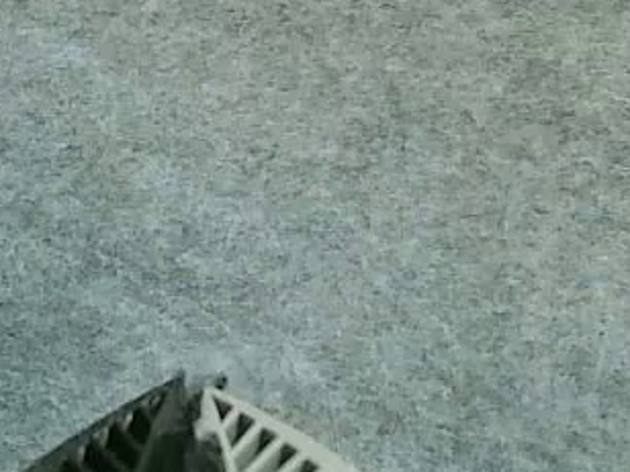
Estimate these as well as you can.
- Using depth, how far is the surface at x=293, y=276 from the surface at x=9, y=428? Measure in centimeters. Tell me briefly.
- The estimated distance from the surface at x=9, y=428 to the surface at x=293, y=276 is 7.9 cm.
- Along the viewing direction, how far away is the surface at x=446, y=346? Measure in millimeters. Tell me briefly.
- In camera coordinates, the surface at x=446, y=346 has a depth of 233 mm.
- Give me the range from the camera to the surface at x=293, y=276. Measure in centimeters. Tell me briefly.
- Measured from the camera, the surface at x=293, y=276 is 23.6 cm away.
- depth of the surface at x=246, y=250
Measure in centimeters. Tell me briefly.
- From the lens, the surface at x=246, y=250 is about 23.8 cm away.
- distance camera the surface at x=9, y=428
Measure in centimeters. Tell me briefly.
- In this image, the depth of the surface at x=9, y=428 is roughly 20.7 cm.
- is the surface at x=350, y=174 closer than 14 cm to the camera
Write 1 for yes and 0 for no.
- 0
